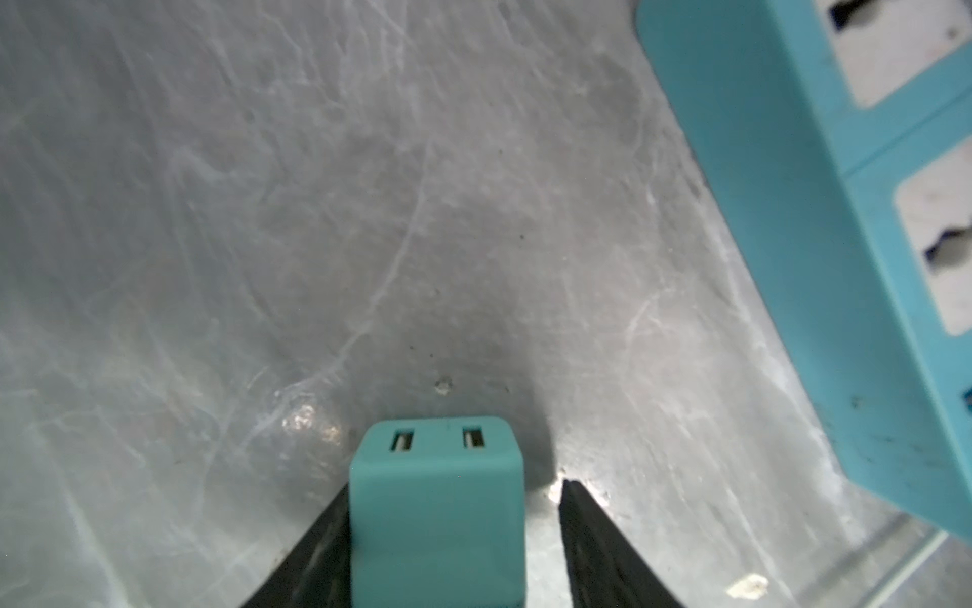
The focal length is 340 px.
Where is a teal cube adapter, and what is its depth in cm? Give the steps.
Pixel: (437, 495)
Endpoints: (350, 514), (524, 512)
Span in the image = √((524 − 350)² + (514 − 512)²) = 174 px
Physical span ≈ 3.6 cm
Depth = focal length × physical span ÷ span in the image = 340 × 3.6 ÷ 174 = 7.0 cm
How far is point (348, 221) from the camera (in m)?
0.09
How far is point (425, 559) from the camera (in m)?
0.07
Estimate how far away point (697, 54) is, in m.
0.08
